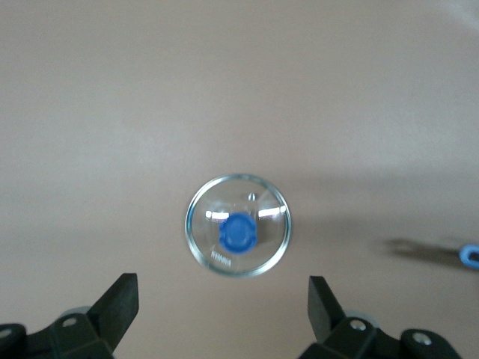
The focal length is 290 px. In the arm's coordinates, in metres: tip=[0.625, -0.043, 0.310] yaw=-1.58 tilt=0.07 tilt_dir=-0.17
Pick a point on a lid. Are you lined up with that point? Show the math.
Lid: pixel (238, 217)
Going straight down, the gripper lands at: (233, 222)
Offset right in the image ≈ 0.008 m
Offset up in the image ≈ 0.007 m
Image right, in the arm's axes = (cos(yaw), sin(yaw)) = (cos(-1.58), sin(-1.58)) = (-0.009, -1.000)
Image up, in the arm's axes = (-sin(yaw), cos(yaw)) = (1.000, -0.009)
Move = offset right · image right + offset up · image up = 0.008 · (-0.009, -1.000) + 0.007 · (1.000, -0.009) = (0.007, -0.008) m
Goal = tip + move = (0.625, -0.043) + (0.007, -0.008) = (0.632, -0.051) m
Length of the move = √(0.007² + (-0.008)²) = 0.011 m
Lined up (within 0.02 m)? 0.011 < 0.02, so yes
